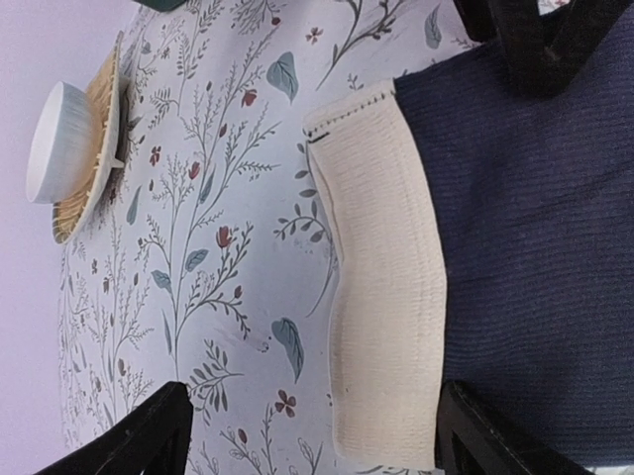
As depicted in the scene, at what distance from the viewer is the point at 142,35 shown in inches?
12.14

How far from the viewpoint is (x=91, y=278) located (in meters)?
0.284

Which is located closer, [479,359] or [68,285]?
[479,359]

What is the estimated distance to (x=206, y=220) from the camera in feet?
0.592

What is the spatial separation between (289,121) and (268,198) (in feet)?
0.125

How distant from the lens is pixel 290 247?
5.69 inches

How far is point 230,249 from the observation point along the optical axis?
0.166m

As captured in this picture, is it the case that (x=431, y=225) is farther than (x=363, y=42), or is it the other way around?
(x=363, y=42)

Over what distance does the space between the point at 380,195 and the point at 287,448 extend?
118 millimetres

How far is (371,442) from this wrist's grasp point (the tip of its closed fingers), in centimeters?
3.0

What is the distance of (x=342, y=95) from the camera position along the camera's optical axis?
13.9cm

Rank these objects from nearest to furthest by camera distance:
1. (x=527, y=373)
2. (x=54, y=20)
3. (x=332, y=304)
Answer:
1. (x=527, y=373)
2. (x=332, y=304)
3. (x=54, y=20)

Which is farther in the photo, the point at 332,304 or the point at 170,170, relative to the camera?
the point at 170,170

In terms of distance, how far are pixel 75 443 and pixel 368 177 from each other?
514 millimetres

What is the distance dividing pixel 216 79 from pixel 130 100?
15.0 centimetres

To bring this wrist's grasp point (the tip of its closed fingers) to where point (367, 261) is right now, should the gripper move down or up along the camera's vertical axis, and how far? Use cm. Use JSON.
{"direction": "up", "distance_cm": 4.2}

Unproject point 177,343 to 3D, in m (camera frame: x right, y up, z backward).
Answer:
(-0.082, -0.067, -0.185)

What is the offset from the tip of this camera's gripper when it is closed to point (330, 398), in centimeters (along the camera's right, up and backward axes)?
(0.6, -1.4, -3.0)

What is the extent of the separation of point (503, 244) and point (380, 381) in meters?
0.058

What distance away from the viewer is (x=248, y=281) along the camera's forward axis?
0.513ft

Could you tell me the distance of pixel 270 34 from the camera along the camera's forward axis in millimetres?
173

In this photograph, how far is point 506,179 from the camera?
84mm

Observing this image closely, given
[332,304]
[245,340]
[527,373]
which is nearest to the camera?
[527,373]

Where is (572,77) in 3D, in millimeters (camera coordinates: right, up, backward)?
(73, 44, -69)

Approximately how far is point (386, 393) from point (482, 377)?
0.032m

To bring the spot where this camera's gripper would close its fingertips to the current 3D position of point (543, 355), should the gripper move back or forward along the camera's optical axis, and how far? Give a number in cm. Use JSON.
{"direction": "back", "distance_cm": 1.9}

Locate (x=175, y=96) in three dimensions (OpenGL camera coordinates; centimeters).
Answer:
(-10.4, 10.2, -22.5)
